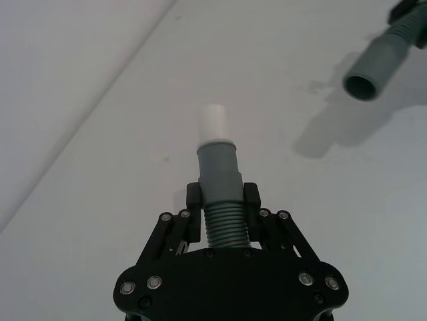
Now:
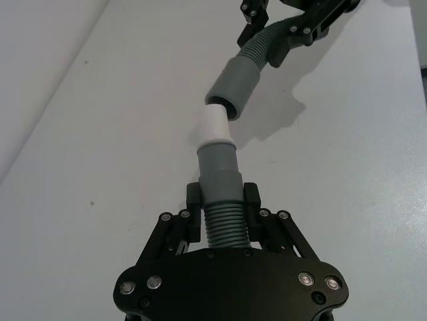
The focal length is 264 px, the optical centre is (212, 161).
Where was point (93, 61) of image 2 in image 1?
[181, 21]
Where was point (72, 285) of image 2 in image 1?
[139, 234]
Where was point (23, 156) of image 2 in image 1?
[106, 105]
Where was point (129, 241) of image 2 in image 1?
hidden
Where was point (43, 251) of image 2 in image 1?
[115, 196]
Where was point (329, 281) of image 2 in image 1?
on the gripper
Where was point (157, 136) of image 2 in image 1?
[238, 107]
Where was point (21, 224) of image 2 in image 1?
[99, 167]
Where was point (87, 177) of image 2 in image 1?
[163, 135]
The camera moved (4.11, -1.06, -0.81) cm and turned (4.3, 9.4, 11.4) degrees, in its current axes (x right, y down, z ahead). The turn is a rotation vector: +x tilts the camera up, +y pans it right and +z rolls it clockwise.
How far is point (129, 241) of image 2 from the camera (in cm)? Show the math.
In image 1: hidden, so can't triangulate
Depth: about 28.8 cm
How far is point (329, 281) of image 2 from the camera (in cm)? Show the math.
In image 1: it moves with the camera, so can't triangulate
Depth: about 10.9 cm
